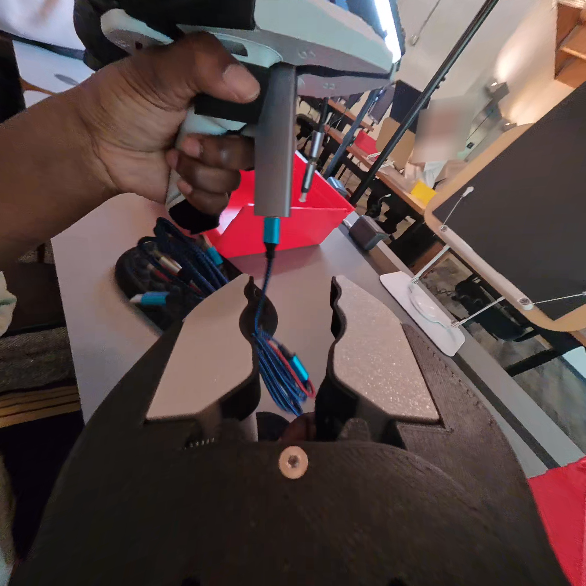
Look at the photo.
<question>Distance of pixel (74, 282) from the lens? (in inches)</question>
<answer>About 9.3 in.</answer>
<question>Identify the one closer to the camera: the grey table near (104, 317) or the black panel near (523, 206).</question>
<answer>The grey table.</answer>
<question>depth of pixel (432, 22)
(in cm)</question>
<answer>About 393.8 cm.</answer>
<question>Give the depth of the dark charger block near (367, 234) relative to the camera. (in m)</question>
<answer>About 0.632 m.</answer>
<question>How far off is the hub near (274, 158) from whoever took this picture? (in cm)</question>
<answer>About 11.7 cm.</answer>
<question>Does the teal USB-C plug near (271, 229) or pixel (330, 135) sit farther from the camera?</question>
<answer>Pixel (330, 135).</answer>
